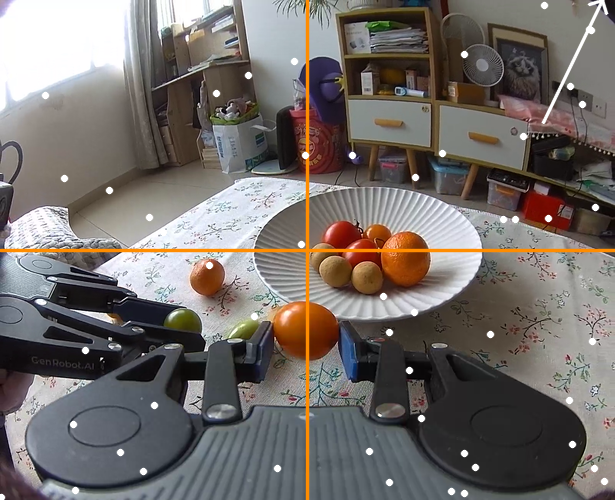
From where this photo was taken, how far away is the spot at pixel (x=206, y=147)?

1749mm.

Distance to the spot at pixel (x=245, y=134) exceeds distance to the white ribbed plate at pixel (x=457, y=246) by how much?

1248mm.

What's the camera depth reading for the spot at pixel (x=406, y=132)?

1012mm.

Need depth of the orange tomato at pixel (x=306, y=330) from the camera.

131mm.

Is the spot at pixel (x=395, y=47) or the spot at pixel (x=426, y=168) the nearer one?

The spot at pixel (x=395, y=47).

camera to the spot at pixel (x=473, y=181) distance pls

994mm.

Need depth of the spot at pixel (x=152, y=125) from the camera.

1812mm.

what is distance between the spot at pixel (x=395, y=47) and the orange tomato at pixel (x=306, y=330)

1137mm.

